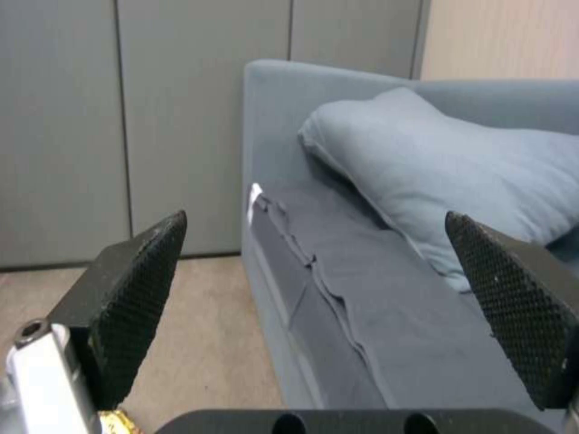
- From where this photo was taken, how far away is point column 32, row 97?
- Close to 94.6 cm.
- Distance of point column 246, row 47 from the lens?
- About 108.5 cm from the camera.
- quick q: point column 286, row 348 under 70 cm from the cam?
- yes
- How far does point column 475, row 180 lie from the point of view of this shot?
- Depth: 55.1 cm.
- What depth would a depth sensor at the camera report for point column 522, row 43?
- Around 92.7 cm.
